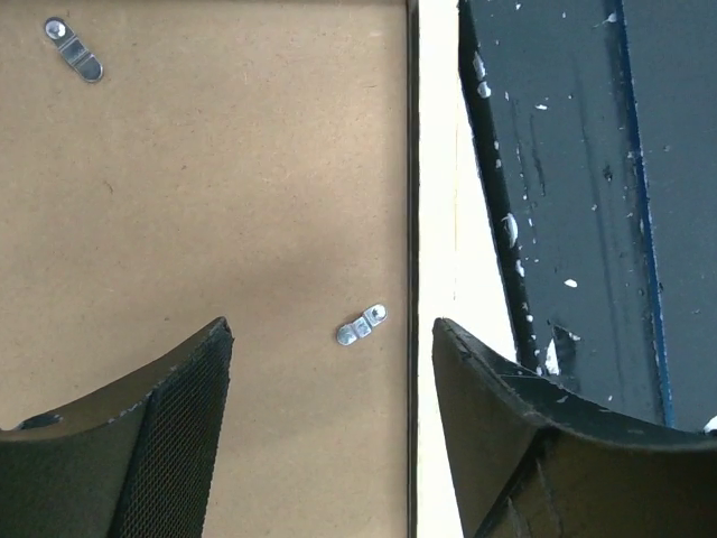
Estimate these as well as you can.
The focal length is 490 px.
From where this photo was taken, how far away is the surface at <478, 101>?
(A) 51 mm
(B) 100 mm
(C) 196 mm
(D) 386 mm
(C)
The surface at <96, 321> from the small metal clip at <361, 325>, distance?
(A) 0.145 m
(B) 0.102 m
(B)
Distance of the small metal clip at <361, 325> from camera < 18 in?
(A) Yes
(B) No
(A)
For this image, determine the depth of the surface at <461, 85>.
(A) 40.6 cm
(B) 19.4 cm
(B)
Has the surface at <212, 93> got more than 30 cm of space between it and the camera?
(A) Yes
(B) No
(B)
